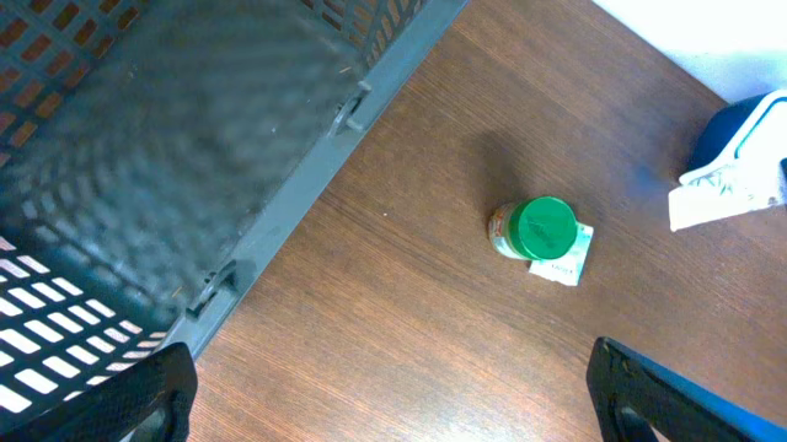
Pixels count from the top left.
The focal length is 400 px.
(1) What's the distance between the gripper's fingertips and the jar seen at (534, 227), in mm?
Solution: Approx. 343mm.
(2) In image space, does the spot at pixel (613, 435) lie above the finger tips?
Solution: No.
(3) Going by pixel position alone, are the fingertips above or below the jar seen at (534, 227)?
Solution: Below.
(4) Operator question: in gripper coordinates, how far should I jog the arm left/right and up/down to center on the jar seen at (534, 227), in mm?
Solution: Right: 142mm, down: 112mm.
